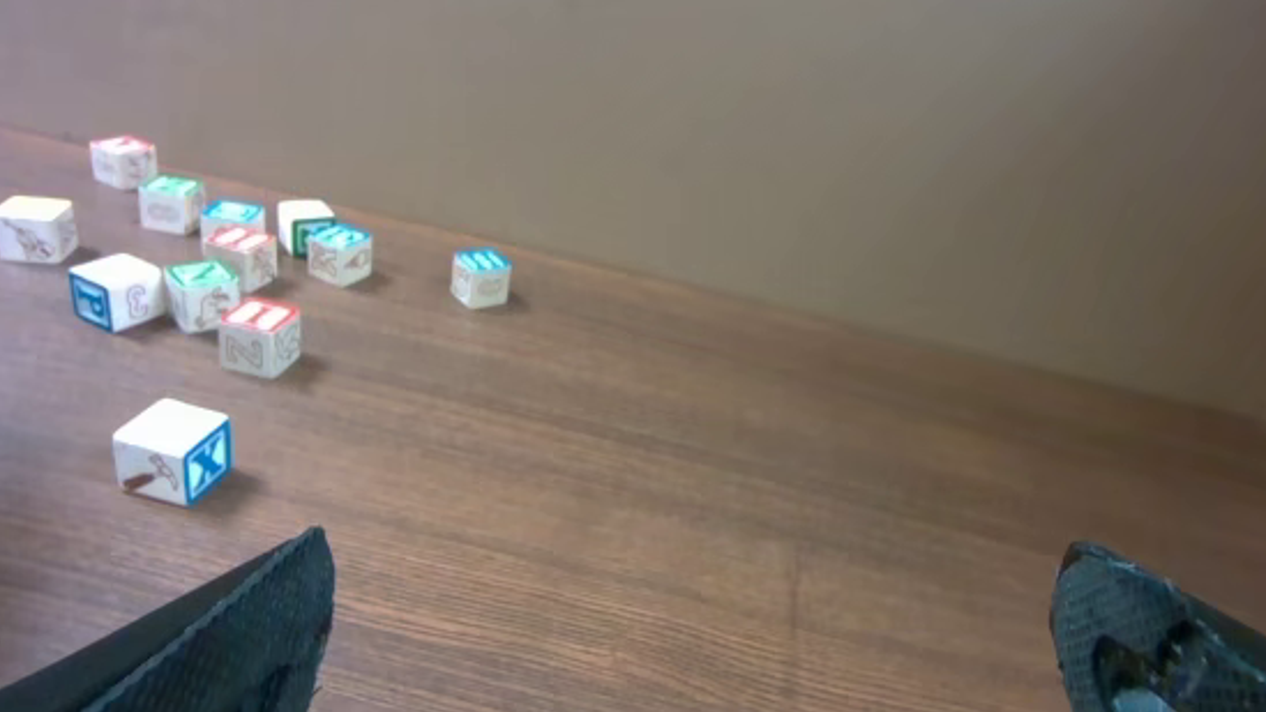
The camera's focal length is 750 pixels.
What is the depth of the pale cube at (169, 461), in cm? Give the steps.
Real size: about 3.9 cm
Endpoints: (160, 498), (184, 404)
Size in pixels = sqrt((184 - 160)^2 + (498 - 404)^2) = 97 px
Distance = focal length * real size / size in pixels = 750 * 3.9 / 97 = 30.2 cm
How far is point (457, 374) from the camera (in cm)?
44.4
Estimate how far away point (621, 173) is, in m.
0.611
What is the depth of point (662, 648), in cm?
30.4
